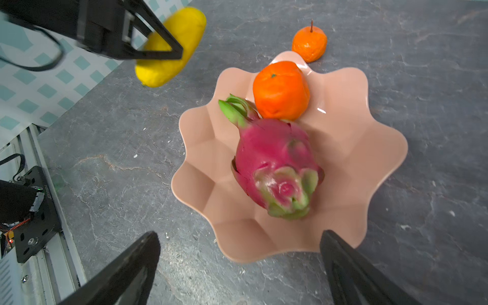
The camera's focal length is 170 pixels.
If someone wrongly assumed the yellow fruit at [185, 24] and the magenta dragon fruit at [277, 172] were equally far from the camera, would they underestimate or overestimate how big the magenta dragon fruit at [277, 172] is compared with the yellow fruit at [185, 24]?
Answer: Overestimate
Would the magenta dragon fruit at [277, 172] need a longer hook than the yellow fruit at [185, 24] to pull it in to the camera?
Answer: No
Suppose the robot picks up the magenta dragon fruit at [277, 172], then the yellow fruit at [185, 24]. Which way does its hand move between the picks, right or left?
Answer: Left
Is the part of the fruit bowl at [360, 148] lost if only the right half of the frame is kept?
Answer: No
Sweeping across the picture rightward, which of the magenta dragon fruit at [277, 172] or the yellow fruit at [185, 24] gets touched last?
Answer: The magenta dragon fruit
